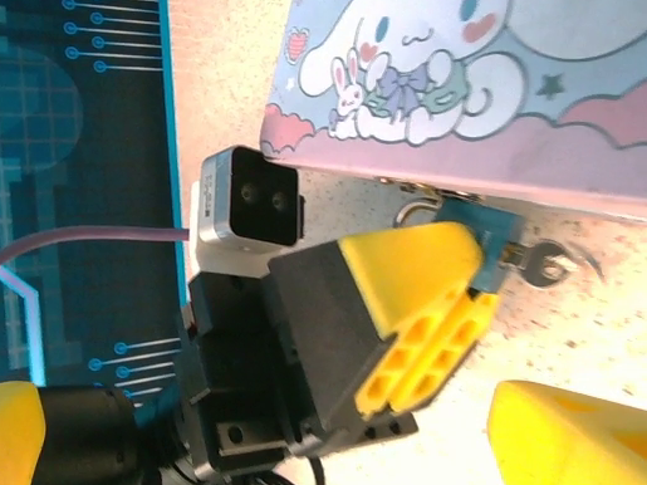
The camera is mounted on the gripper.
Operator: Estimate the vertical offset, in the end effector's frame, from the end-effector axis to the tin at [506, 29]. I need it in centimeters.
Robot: You'd move 6.3 centimeters up.
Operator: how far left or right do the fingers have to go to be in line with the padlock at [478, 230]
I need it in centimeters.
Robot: I'd say 6.4 centimeters right.
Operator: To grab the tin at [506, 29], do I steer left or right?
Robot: I'm going with right.
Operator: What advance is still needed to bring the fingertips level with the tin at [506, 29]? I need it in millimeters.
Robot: Looks like 48 millimeters.
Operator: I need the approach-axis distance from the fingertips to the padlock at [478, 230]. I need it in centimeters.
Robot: 6.2 centimeters or so.
